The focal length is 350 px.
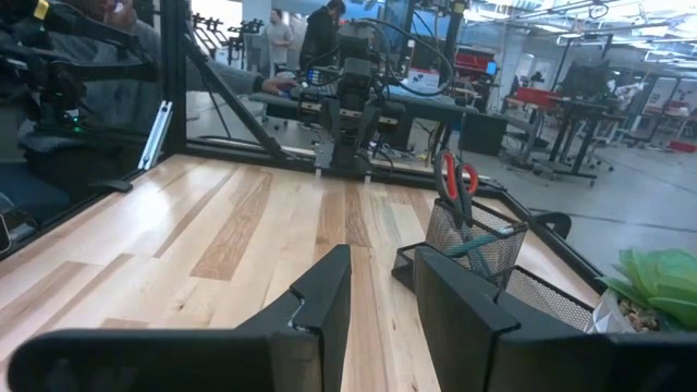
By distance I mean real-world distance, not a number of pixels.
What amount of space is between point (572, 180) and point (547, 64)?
1.34m

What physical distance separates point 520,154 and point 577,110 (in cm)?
74.5

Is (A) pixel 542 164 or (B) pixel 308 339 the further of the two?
(A) pixel 542 164

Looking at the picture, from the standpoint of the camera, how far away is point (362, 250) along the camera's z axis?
50.0 centimetres

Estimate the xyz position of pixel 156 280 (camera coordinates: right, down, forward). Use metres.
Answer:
(-0.205, 0.088, 0.373)

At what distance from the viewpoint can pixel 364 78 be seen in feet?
1.91

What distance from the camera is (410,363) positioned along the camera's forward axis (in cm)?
32.5

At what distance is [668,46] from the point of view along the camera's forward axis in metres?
3.68

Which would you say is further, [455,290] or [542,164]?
[542,164]

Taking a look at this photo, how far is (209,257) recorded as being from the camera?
42.7cm

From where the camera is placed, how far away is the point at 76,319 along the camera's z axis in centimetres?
30.8

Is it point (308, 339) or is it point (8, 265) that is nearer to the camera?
point (308, 339)

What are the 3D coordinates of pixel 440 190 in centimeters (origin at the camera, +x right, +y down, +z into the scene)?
(11.4, -1.0, 44.1)

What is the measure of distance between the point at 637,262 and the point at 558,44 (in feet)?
14.36

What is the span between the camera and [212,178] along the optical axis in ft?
2.16

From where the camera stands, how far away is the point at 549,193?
3548 mm

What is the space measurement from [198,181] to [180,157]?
140 mm
